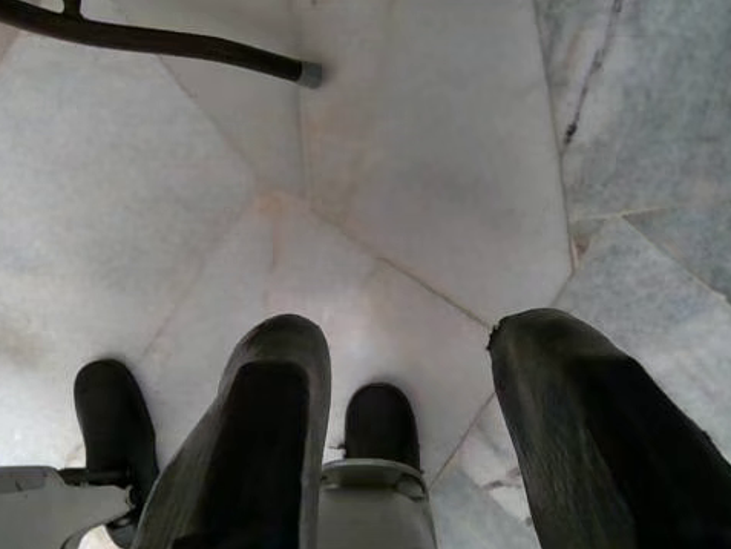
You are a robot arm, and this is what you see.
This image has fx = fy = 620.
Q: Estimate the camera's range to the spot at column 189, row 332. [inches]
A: roughly 25 inches
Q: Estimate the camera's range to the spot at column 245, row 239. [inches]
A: roughly 25 inches
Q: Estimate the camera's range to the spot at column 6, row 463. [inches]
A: roughly 25 inches
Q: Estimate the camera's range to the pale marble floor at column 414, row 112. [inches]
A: roughly 25 inches
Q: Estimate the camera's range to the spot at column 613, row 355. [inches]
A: roughly 3 inches
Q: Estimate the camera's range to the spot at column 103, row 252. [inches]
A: roughly 26 inches
